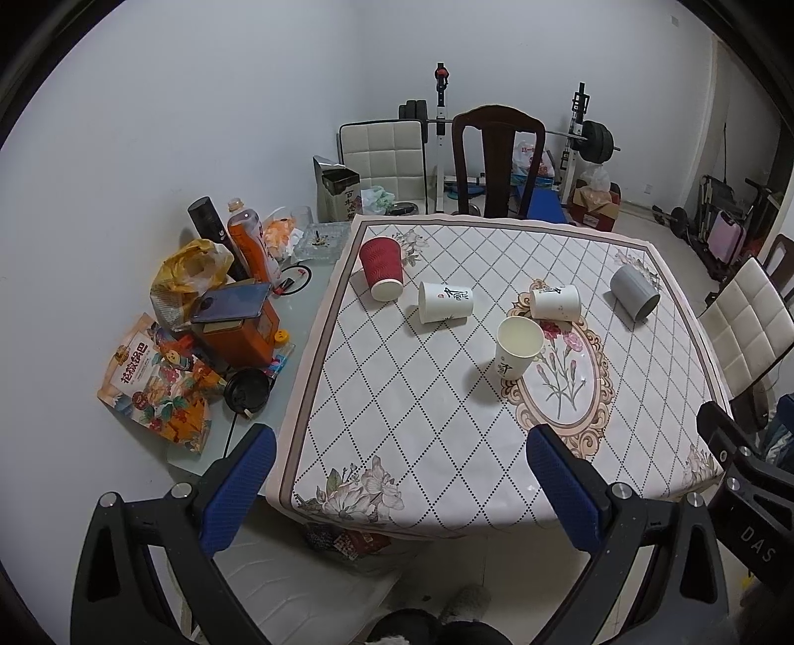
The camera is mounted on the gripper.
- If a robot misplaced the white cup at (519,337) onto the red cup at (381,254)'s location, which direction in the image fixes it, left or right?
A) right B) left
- A) right
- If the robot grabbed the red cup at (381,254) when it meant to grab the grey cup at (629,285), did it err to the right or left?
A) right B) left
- B) left
